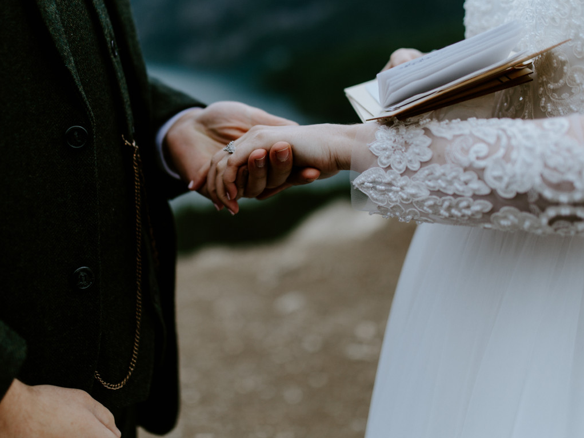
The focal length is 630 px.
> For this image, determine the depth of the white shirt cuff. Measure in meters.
About 0.691 meters.
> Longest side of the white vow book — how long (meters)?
About 0.174 meters.
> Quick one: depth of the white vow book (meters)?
About 0.496 meters.
